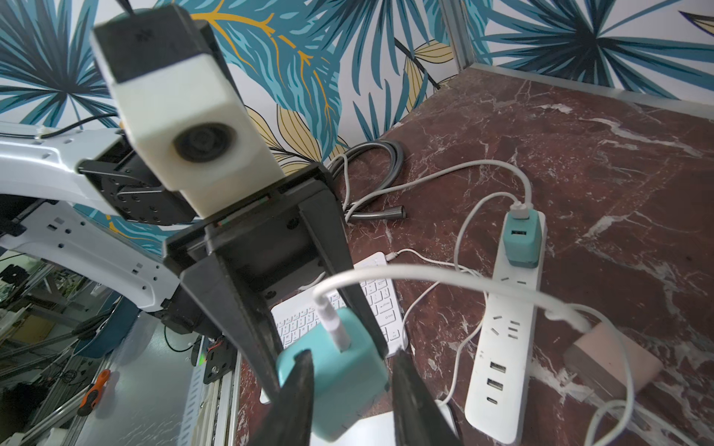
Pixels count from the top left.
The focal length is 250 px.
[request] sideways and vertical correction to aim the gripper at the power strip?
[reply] Go 0.124m to the right and 0.146m down.
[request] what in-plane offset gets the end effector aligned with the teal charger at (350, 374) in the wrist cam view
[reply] Shift 0.001m to the left and 0.008m down.
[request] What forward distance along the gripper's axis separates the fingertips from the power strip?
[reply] 0.065m from the fingertips.
